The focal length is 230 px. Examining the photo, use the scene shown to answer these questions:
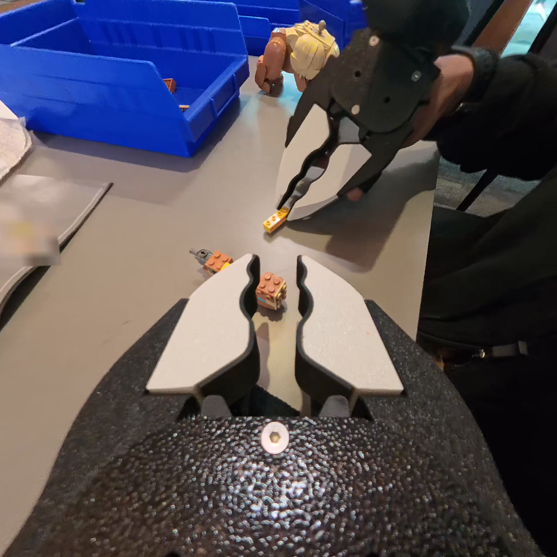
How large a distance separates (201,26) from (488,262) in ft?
1.578

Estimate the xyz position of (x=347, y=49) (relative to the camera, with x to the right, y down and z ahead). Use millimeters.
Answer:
(52, -172, 176)

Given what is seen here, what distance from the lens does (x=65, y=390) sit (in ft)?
0.554

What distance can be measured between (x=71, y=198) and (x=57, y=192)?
2.5cm

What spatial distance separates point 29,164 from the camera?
1.008 ft

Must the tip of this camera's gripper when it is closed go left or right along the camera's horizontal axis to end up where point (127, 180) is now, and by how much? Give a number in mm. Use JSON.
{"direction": "left", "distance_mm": 187}

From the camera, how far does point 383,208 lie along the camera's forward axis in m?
0.262

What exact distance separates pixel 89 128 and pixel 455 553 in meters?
0.462

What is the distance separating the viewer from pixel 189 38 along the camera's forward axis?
0.359 meters

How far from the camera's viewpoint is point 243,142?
0.332 metres

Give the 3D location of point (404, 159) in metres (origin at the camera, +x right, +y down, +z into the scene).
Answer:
(0.166, -0.156, 0.307)

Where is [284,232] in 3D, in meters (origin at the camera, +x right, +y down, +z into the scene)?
(0.006, -0.048, 0.245)

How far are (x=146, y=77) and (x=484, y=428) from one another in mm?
403

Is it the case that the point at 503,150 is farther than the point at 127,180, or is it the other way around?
the point at 127,180

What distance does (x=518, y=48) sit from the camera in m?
2.146

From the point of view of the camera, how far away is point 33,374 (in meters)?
0.175

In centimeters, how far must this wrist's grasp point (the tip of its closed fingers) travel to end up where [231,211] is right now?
14.4

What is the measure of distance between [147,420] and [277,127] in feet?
1.291

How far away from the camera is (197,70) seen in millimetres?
389

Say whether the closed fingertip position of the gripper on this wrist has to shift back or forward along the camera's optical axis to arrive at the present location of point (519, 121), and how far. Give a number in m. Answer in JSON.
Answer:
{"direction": "forward", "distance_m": 0.076}

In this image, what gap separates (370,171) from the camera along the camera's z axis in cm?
19.4

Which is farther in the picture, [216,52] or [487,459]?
[216,52]

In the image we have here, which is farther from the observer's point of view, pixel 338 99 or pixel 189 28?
pixel 189 28

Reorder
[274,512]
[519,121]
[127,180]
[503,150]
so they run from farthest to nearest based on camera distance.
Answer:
1. [127,180]
2. [503,150]
3. [519,121]
4. [274,512]

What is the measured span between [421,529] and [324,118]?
0.238 meters

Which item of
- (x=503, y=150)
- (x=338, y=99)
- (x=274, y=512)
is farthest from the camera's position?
(x=503, y=150)

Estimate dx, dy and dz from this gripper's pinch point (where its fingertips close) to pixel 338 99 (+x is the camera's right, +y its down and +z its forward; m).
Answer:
(0.048, -0.131, 0.043)
